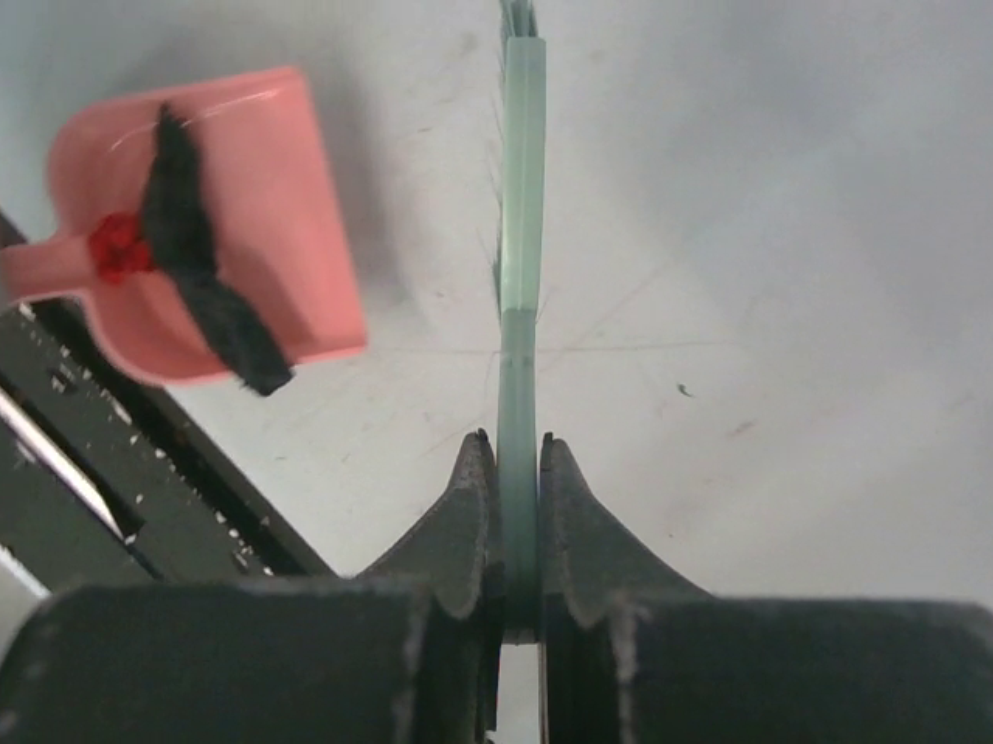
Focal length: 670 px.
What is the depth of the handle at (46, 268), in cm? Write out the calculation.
Physical size ≈ 2.6 cm
Opposite edges: (41, 242), (53, 297)
Size in pixels = sqrt((53 - 41)^2 + (297 - 242)^2) = 56 px
Depth = focal length * physical size / size in pixels = 670 * 2.6 / 56 = 31.1 cm
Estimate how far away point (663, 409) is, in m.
0.42
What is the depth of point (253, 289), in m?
0.35
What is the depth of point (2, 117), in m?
0.37
